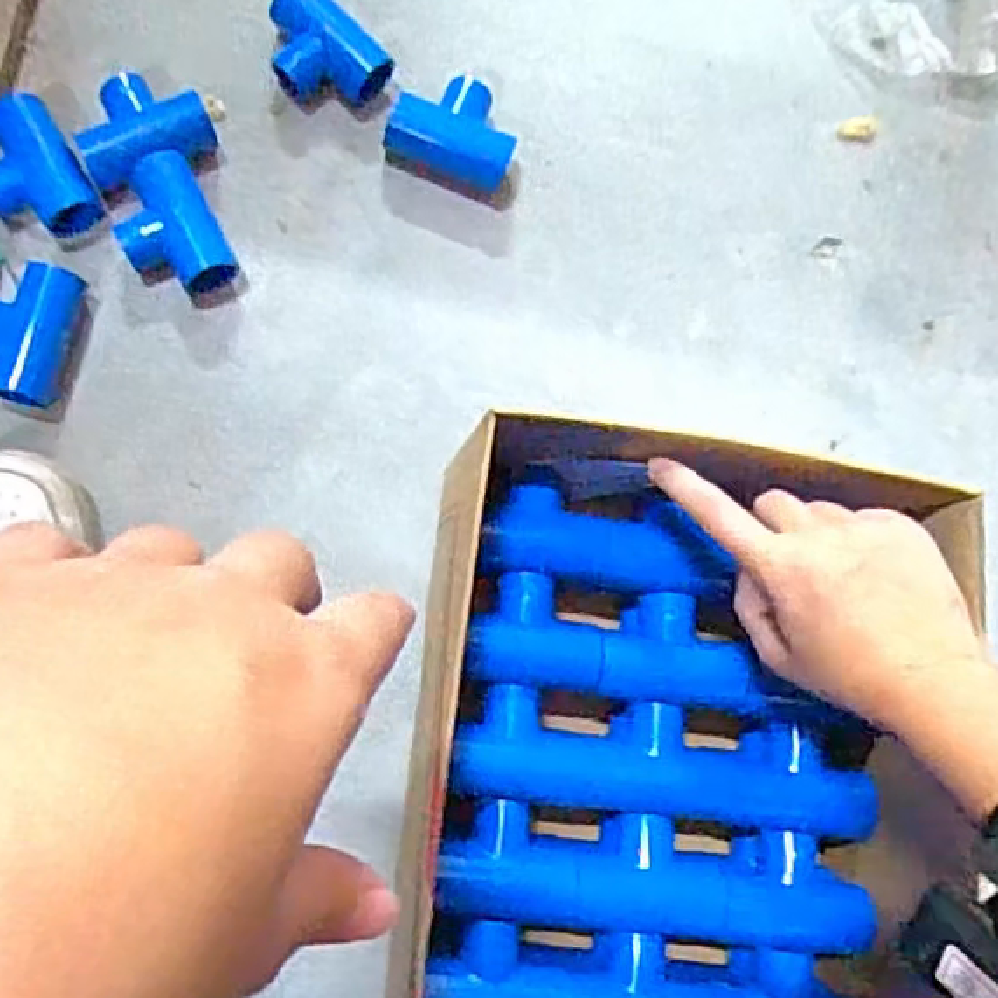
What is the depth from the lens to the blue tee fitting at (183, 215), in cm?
53.4
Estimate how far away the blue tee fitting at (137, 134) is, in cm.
54.0
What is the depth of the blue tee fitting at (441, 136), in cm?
55.9
